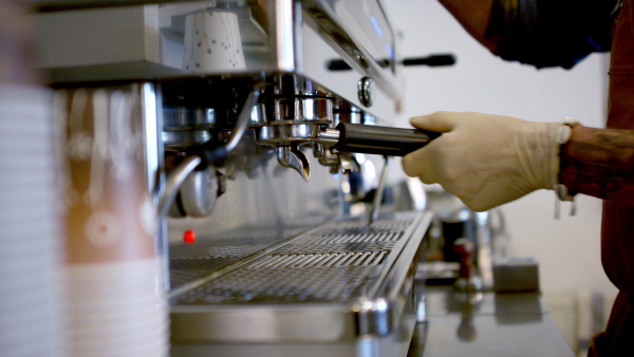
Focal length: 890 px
The estimated distance from the white latex glove seen at 485,156 to the portafilter black handle seen at 381,139 is 19.8 centimeters.
Of point 10,239 and point 536,130, the one sitting further away is point 536,130.
The range from the camera to the portafilter black handle seen at 381,139 is 98.4 centimeters.
Along the camera's viewing axis, the white latex glove is 112.3 centimeters out.
Looking through the camera, point 536,48 is about 157.8 centimeters away.
